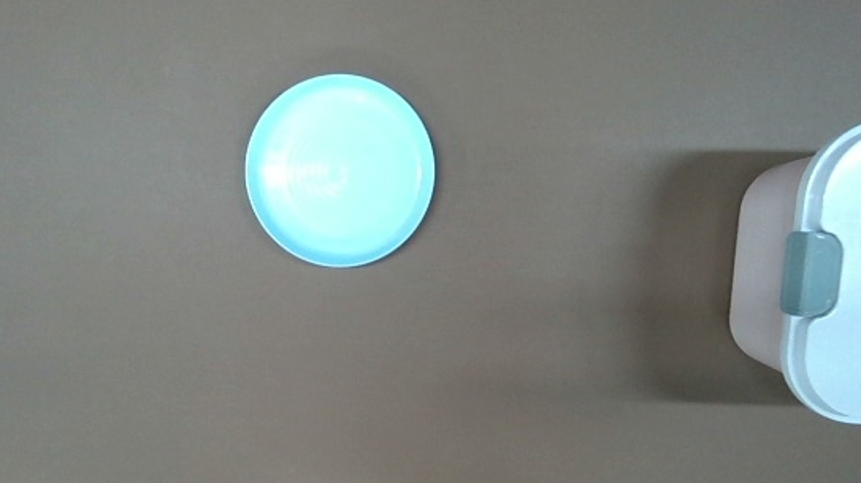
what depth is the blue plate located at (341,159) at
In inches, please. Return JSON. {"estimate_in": 23.9}
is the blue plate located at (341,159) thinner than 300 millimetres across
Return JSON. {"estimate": true}
